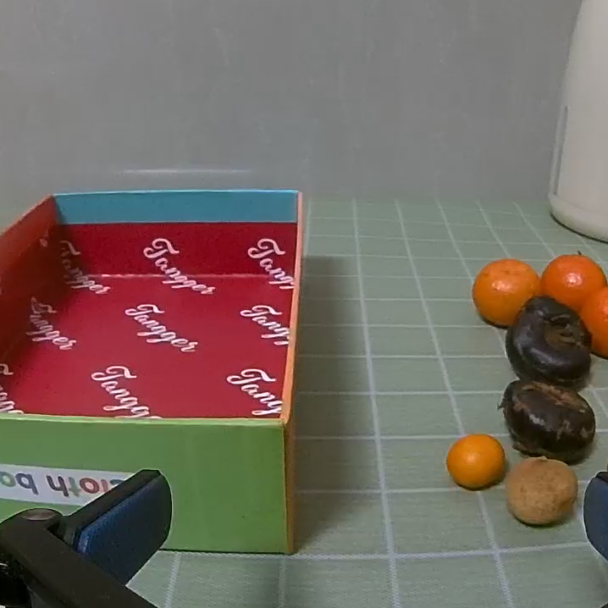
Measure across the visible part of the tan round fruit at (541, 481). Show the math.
Actual size ≈ 2.5 cm
Edges: (541, 456), (541, 527)
Apparent size = 527 - 456 = 71 px
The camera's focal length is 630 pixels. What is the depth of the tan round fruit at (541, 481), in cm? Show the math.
Depth = focal length · actual size / apparent size = 630 · 2.5 / 71 = 22.2 cm
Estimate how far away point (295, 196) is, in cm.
37.5
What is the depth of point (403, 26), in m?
0.53
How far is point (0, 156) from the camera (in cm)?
55.7
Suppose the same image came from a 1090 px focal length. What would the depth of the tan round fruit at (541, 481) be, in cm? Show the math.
Depth = focal length · actual size / apparent size = 1090 · 2.5 / 71 = 38.4 cm
